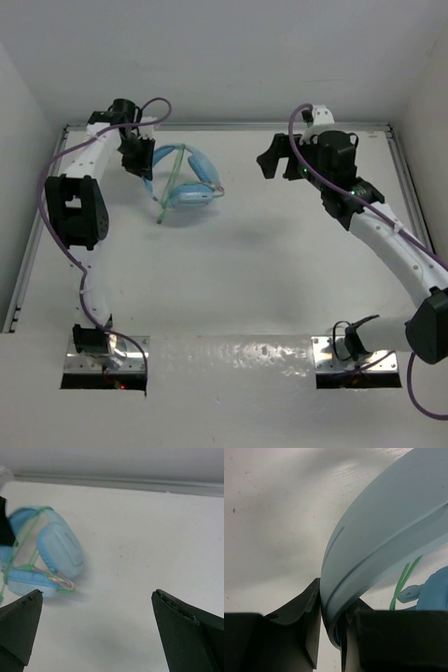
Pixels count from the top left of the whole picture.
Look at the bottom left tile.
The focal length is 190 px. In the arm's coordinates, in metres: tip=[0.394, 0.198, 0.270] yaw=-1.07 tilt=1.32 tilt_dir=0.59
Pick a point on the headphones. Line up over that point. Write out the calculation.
Headphones: pixel (54, 551)
Where the gripper would land: (140, 633)
Offset right in the picture: about -0.117 m
Offset up in the picture: about 0.126 m
Picture right, in the arm's axes = (cos(yaw), sin(yaw)) = (cos(-1.07), sin(-1.07)) = (0.480, -0.877)
Picture up, in the arm's axes = (-sin(yaw), cos(yaw)) = (0.877, 0.480)
Move = offset right * picture right + offset up * picture up = -0.117 * (0.480, -0.877) + 0.126 * (0.877, 0.480) = (0.054, 0.163) m
Goal = tip + move = (0.394, 0.198) + (0.054, 0.163) = (0.448, 0.361) m
Length of the move = sqrt(0.054^2 + 0.163^2) = 0.172 m
Lined up before the move (within 0.02 m)? 0.172 >= 0.02, so no
